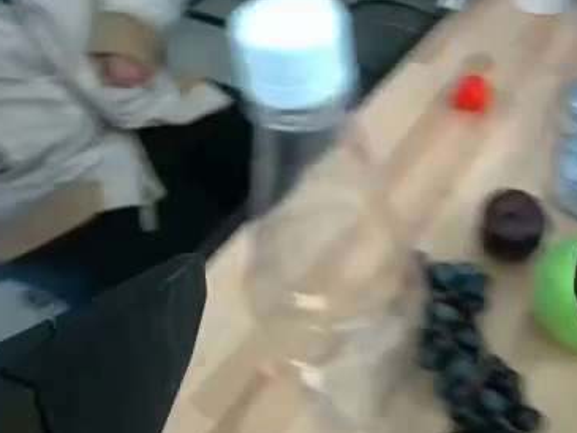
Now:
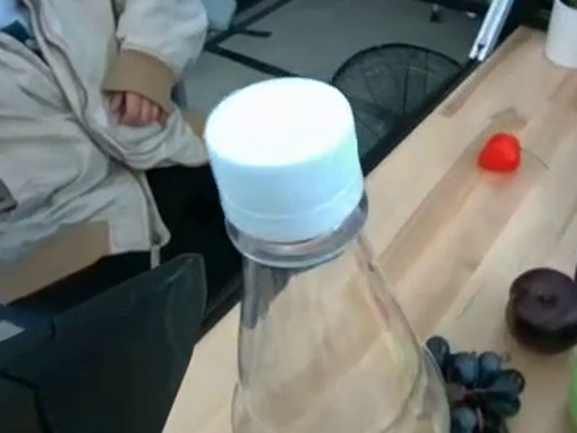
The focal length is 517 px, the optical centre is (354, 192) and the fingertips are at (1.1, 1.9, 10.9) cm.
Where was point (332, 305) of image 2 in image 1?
[330, 170]
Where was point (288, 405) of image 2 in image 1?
[297, 257]
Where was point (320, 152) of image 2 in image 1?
[321, 43]
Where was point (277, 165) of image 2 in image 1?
[291, 48]
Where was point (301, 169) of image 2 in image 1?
[309, 52]
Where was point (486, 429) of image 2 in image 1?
[458, 321]
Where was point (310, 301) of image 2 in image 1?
[313, 167]
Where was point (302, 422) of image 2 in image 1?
[307, 275]
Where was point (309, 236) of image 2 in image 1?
[314, 104]
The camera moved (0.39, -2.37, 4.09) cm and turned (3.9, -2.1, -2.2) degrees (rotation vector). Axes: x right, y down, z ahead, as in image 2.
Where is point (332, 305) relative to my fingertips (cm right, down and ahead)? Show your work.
Same point in image 1: (330, 170)
Lens distortion: small
Without the rotation = (330, 170) rotated by (-3.9, 2.1, 2.2) degrees = (349, 205)
Parallax in y = 205 − 305 = -100 px
Pixels from centre = 205 − 192 = 13 px
Depth = (focal length × move down − pixels from centre × move ahead) / parallax = (517 × (-2.37) − 13 × 4.09) / (-100) = (-1225.29 − 53.17) / (-100) = -1278.46 / (-100) = 12.8 cm
Right of the camera = (x − centre x) × depth / focal length = (332 − 354) × 12.8 / 517 = -0.5 cm
Down from the camera = (y − centre y) × depth / focal length = (305 − 192) × 12.8 / 517 = 2.8 cm
Offset = (right, down, depth) − fingertips = (-0.5, 2.8, 12.8) − (1.1, 1.9, 10.9) = (-1.6, 0.9, 1.9) cm
Between the fingers? maybe
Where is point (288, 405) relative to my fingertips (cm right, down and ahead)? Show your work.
Same point in image 1: (297, 257)
Lens distortion: small
Without the rotation = (297, 257) rotated by (-3.9, 2.1, 2.2) degrees = (312, 291)
Parallax in y = 291 − 405 = -114 px
Pixels from centre = 291 − 192 = 99 px
Depth = (focal length × move down − pixels from centre × move ahead) / parallax = (517 × (-2.37) − 99 × 4.09) / (-114) = (-1225.29 − 404.91) / (-114) = -1630.2 / (-114) = 14.3 cm
Right of the camera = (x − centre x) × depth / focal length = (288 − 354) × 14.3 / 517 = -1.8 cm
Down from the camera = (y − centre y) × depth / focal length = (405 − 192) × 14.3 / 517 = 5.9 cm
Offset = (right, down, depth) − fingertips = (-1.8, 5.9, 14.3) − (1.1, 1.9, 10.9) = (-2.9, 4.0, 3.4) cm
Between the fingers? no
